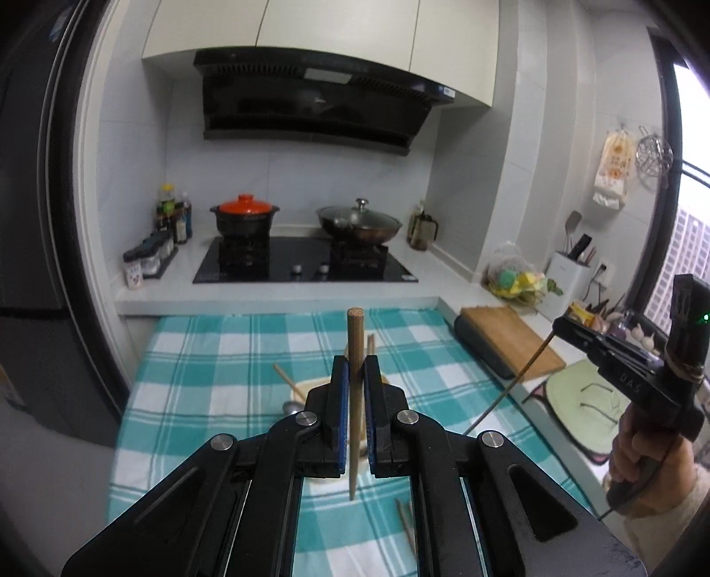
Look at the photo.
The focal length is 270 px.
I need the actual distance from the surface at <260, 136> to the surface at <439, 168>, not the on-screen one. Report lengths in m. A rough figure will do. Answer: About 0.81 m.
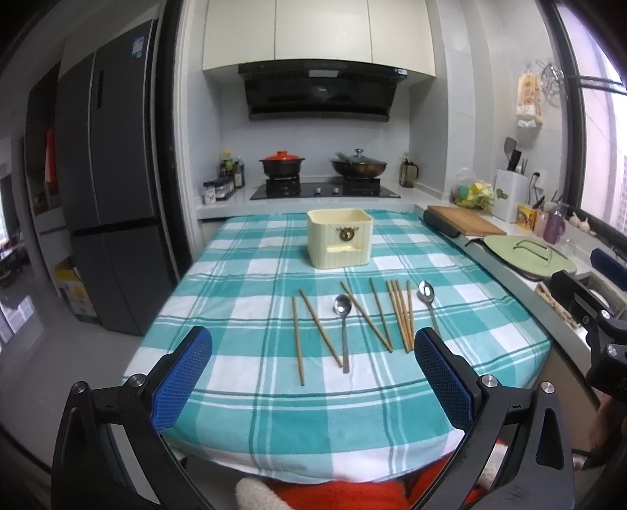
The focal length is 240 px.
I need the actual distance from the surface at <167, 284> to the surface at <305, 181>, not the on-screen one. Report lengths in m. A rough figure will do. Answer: About 1.01 m.
